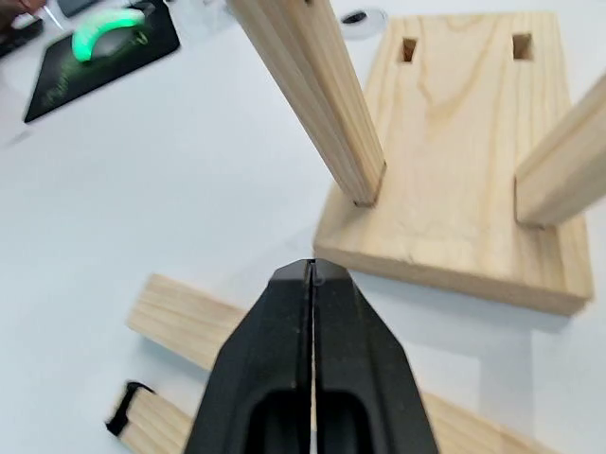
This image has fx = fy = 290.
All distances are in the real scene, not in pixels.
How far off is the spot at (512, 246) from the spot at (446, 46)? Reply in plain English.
Straight line: 17.8 cm.
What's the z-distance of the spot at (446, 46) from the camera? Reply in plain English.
I'd say 22.4 cm.
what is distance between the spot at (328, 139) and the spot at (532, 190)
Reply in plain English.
About 10.0 cm apart.
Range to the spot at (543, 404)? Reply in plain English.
12.6 cm or so.
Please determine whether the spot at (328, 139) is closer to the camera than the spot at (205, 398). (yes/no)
no
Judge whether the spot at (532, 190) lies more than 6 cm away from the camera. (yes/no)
yes
